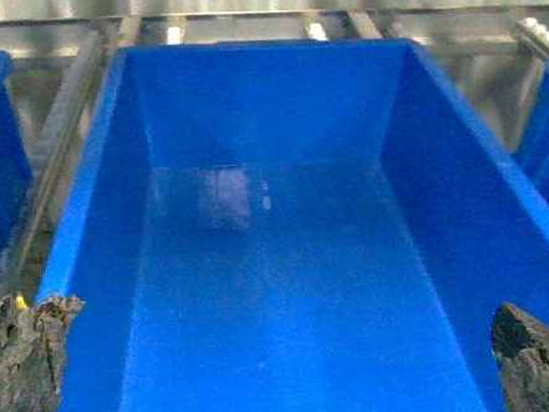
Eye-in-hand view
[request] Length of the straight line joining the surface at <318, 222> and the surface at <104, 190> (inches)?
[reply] approx. 10.9 in
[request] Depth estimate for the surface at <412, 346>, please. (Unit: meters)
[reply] approx. 0.490 m
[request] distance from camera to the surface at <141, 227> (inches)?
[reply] approx. 23.3 in
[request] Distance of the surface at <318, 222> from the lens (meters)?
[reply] approx. 0.627 m
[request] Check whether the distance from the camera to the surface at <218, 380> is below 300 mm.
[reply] nope
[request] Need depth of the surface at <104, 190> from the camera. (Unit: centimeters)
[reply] approx. 45.4 cm
